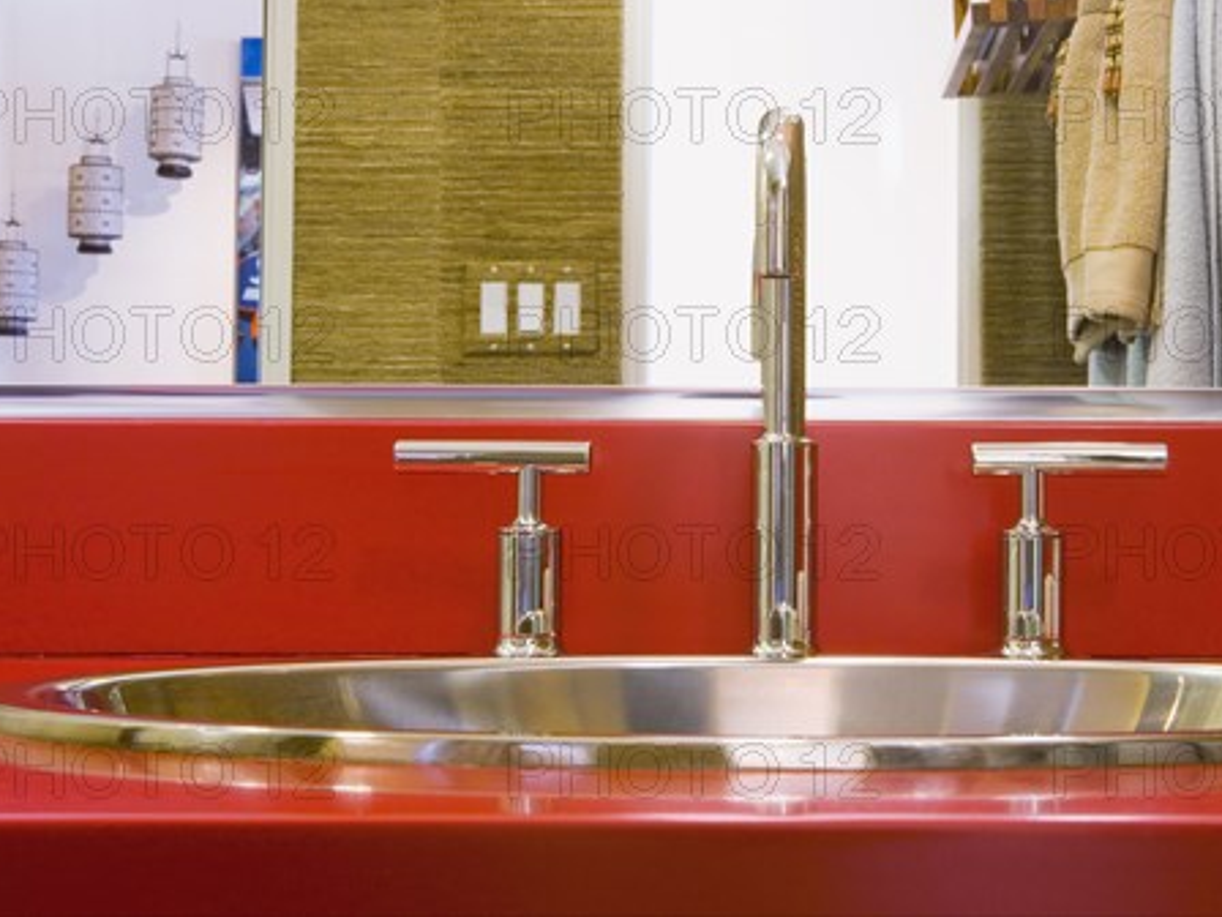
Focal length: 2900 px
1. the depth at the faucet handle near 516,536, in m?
Around 1.207 m.
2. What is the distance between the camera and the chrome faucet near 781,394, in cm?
Around 118.6 cm.
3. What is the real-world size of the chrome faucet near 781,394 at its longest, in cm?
Around 22.3 cm.
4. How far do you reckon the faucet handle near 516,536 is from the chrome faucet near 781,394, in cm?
Around 12.7 cm.
